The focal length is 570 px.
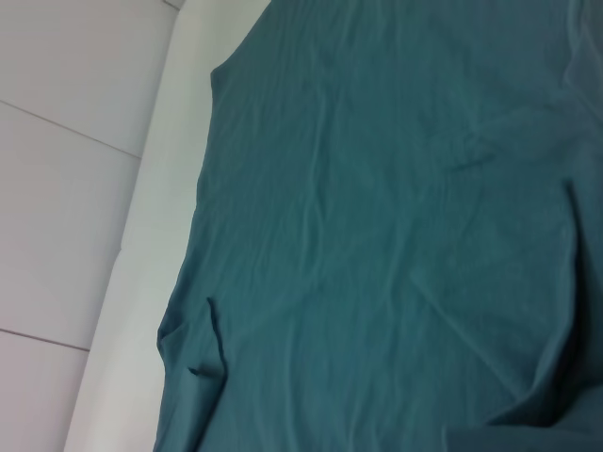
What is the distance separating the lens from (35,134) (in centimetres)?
101.9

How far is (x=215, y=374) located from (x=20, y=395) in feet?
1.804

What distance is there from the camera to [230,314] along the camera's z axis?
1.695ft

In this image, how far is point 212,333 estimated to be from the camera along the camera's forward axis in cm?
53.0

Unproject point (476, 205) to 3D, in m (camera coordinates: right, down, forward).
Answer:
(0.089, -0.012, 0.301)

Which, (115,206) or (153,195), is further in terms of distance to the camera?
(115,206)

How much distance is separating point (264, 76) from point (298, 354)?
374 mm

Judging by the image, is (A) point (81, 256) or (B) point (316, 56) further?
(A) point (81, 256)

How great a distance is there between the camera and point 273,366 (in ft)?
1.377

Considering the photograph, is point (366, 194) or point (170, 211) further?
point (170, 211)

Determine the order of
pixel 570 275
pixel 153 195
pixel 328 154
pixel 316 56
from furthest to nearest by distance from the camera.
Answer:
pixel 153 195
pixel 316 56
pixel 328 154
pixel 570 275

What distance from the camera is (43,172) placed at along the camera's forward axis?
100.9 centimetres

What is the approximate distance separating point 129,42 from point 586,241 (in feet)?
3.723

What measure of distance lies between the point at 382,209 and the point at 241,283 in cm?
19.4

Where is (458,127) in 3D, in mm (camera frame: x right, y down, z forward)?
(88, -59, 335)

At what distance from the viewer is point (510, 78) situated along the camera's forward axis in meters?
0.313

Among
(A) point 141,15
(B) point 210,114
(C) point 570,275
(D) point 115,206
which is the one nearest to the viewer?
(C) point 570,275

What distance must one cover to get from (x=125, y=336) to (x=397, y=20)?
0.573 metres

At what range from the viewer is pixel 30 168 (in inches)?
39.26

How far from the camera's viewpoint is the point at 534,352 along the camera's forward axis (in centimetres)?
24.8

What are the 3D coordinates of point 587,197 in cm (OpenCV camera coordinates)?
(12.2, -1.3, 25.0)

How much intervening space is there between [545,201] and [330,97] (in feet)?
0.871

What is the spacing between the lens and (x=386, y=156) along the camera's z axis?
1.273 ft
